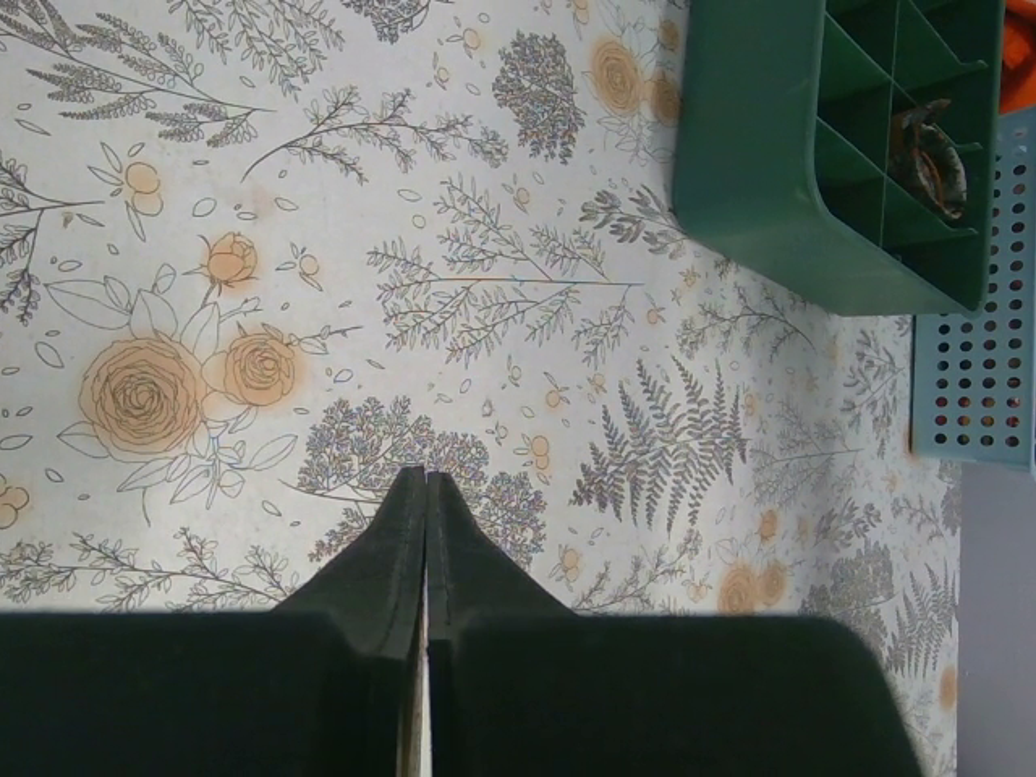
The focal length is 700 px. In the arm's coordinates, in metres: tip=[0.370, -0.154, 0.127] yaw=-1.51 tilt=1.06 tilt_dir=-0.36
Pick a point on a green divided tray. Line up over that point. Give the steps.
Green divided tray: at (806, 68)
Where the gripper would land: (233, 461)
Gap right in the image ≈ 0.238 m
Gap up in the image ≈ 0.182 m
Image right, in the arm's axes = (cos(yaw), sin(yaw)) = (cos(-1.51), sin(-1.51)) = (0.061, -0.998)
Image up, in the arm's axes = (-sin(yaw), cos(yaw)) = (0.998, 0.061)
Move = gap right × image right + gap up × image up = 0.238 × (0.061, -0.998) + 0.182 × (0.998, 0.061) = (0.196, -0.226) m
Goal = tip + move = (0.370, -0.154) + (0.196, -0.226) = (0.566, -0.380) m
Length of the move = √(0.196² + (-0.226)²) = 0.299 m
Lined up before moving (within 0.02 m)? 0.299 ≥ 0.02, so no
